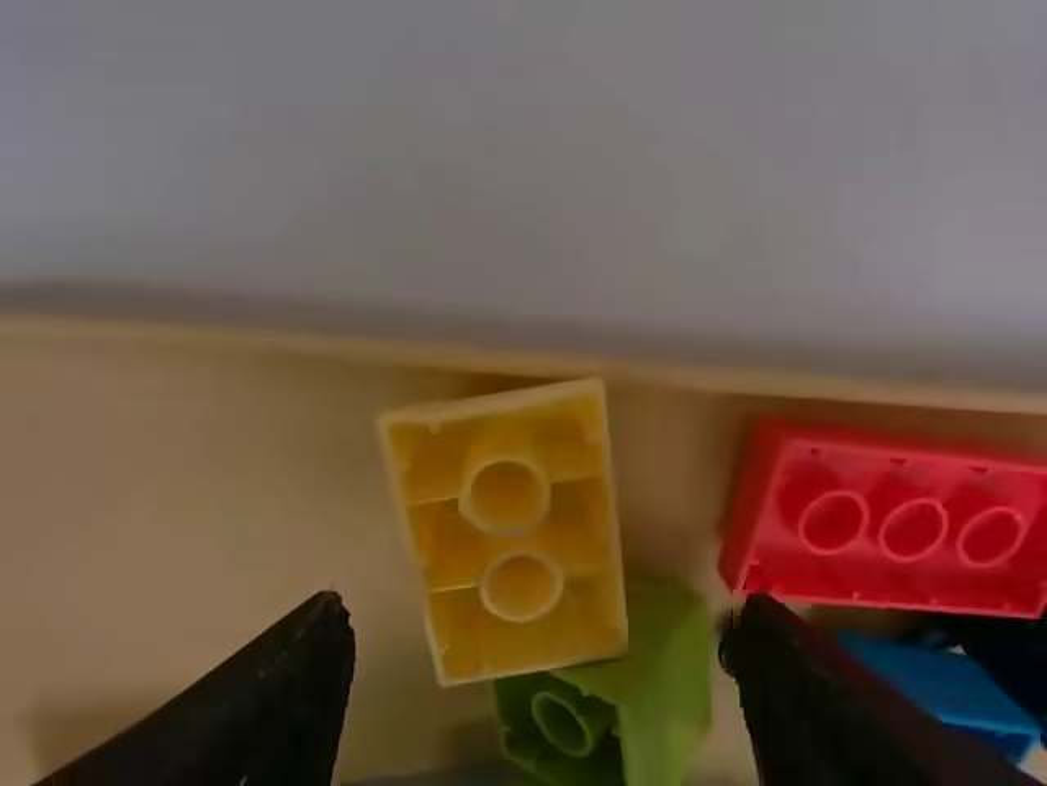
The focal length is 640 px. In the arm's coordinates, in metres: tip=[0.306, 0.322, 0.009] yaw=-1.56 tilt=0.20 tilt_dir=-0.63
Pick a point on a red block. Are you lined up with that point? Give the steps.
Red block: pixel (900, 516)
Going straight down, the gripper lands at: (535, 604)
Gap right in the image ≈ 0.068 m
Gap up in the image ≈ 0.005 m
Image right, in the arm's axes = (cos(yaw), sin(yaw)) = (cos(-1.56), sin(-1.56)) = (0.011, -1.000)
Image up, in the arm's axes = (-sin(yaw), cos(yaw)) = (1.000, 0.011)
Move = gap right * image right + gap up * image up = 0.068 * (0.011, -1.000) + 0.005 * (1.000, 0.011) = (0.006, -0.068) m
Goal = tip + move = (0.306, 0.322) + (0.006, -0.068) = (0.312, 0.254) m
Distance to move = sqrt(0.006^2 + (-0.068)^2) = 0.068 m
Lined up (within 0.02 m)? 0.068 >= 0.02, so no
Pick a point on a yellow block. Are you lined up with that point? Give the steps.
Yellow block: pixel (516, 533)
Going straight down, the gripper lands at: (535, 604)
Gap right in the image ≈ -0.003 m
Gap up in the image ≈ 0.013 m
Image right, in the arm's axes = (cos(yaw), sin(yaw)) = (cos(-1.56), sin(-1.56)) = (0.011, -1.000)
Image up, in the arm's axes = (-sin(yaw), cos(yaw)) = (1.000, 0.011)
Move = gap right * image right + gap up * image up = -0.003 * (0.011, -1.000) + 0.013 * (1.000, 0.011) = (0.013, 0.003) m
Goal = tip + move = (0.306, 0.322) + (0.013, 0.003) = (0.319, 0.325) m
Distance to move = sqrt(0.013^2 + 0.003^2) = 0.013 m
Lined up (within 0.02 m)? 0.013 < 0.02, so yes
